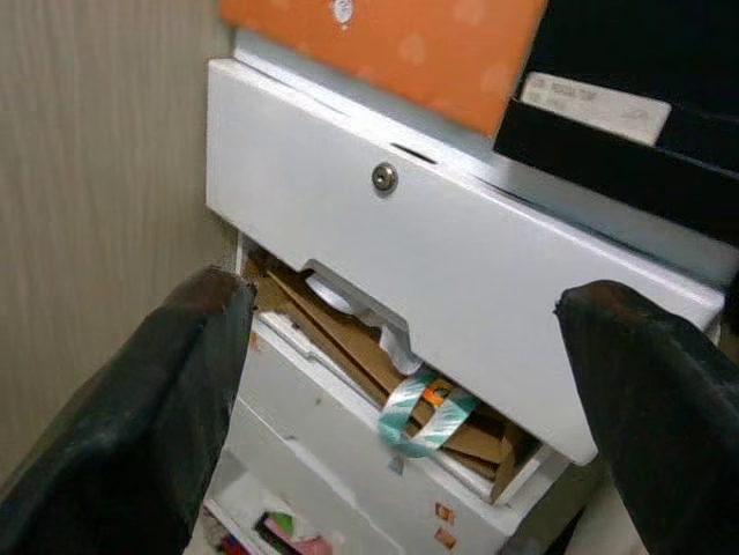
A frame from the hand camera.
For point [99, 222] versus point [502, 141], closer to the camera is point [502, 141].
Measured from the camera, the farther of point [316, 319] and point [442, 295] is point [316, 319].
Between point [403, 279] and point [515, 261], the one more in the foreground is point [515, 261].
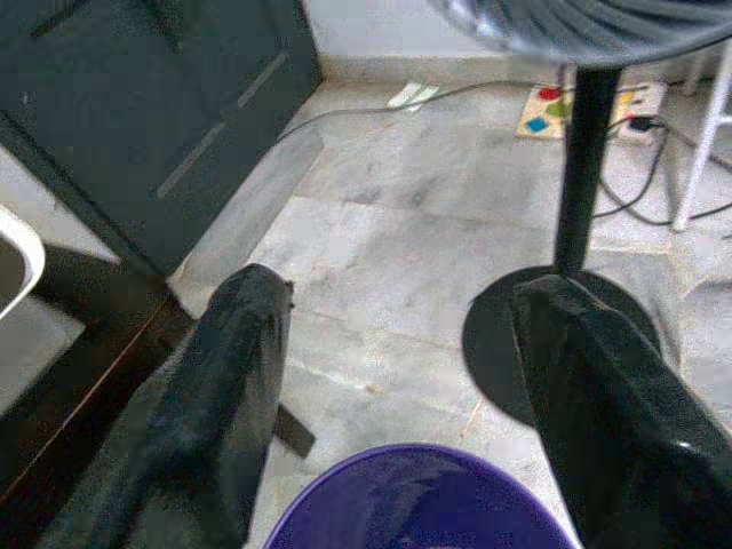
For point [398, 532] versus point [324, 121], closer to the camera is point [398, 532].
Measured from the camera, the farther of point [92, 132] and point [343, 478] is point [92, 132].
Between point [21, 516] and point [571, 310], the one more in the foreground is point [571, 310].
